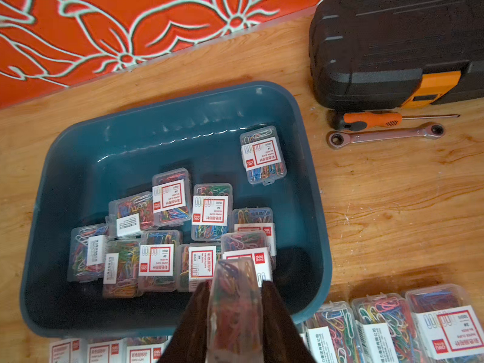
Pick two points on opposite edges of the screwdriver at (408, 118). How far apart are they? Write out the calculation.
Actual size ≈ 16.1 cm
Edge pixels: (334, 122), (458, 116)
Size in pixels = √((458 − 334)² + (122 − 116)²) = 124 px
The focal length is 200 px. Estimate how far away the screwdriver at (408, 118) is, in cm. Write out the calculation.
Depth = focal length × actual size ÷ size in pixels = 200 × 16.1 ÷ 124 = 26.0 cm
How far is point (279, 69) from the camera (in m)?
0.341
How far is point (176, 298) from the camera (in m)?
0.252
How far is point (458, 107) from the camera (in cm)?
27.0
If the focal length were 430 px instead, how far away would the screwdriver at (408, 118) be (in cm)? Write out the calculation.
Depth = focal length × actual size ÷ size in pixels = 430 × 16.1 ÷ 124 = 55.8 cm
